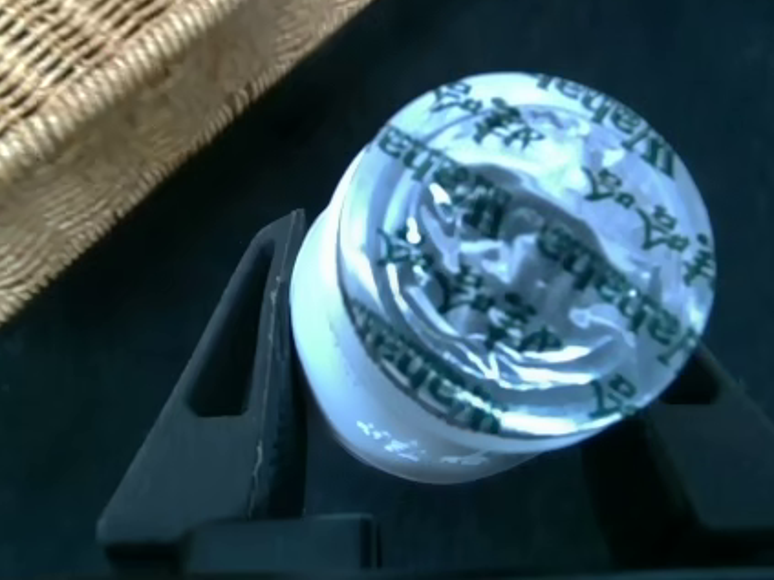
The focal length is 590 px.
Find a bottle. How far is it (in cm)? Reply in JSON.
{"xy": [504, 277], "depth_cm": 6.5}
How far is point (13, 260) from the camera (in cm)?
16.3
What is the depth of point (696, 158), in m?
0.251
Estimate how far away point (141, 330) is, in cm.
18.6
